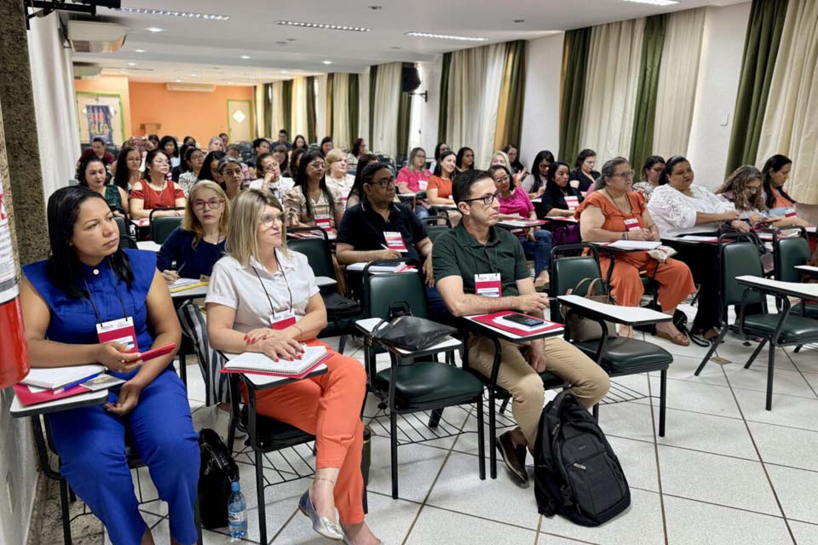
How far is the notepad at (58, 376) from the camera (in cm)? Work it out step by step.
Edge pixels: (21, 380), (99, 374)
True span: about 22.7 cm
Span in pixels = sqrt((99 - 21)^2 + (380 - 374)^2) = 78 px
Focal length: about 590 px
Distance from the camera = focal length * true span / span in pixels = 590 * 22.7 / 78 = 171.7 cm
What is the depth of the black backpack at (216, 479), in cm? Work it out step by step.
Edge pixels: (213, 430), (211, 529)
True span: about 36.4 cm
Span in pixels = sqrt((213 - 211)^2 + (529 - 430)^2) = 99 px
Distance from the camera = focal length * true span / span in pixels = 590 * 36.4 / 99 = 216.9 cm
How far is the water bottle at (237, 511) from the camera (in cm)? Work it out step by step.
Edge pixels: (236, 480), (239, 540)
True span: about 21.7 cm
Span in pixels = sqrt((239 - 236)^2 + (540 - 480)^2) = 60 px
Distance from the camera = focal length * true span / span in pixels = 590 * 21.7 / 60 = 213.4 cm
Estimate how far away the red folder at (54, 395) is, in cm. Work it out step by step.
Edge pixels: (13, 388), (90, 390)
True span: about 21.2 cm
Span in pixels = sqrt((90 - 13)^2 + (390 - 388)^2) = 77 px
Distance from the camera = focal length * true span / span in pixels = 590 * 21.2 / 77 = 162.4 cm
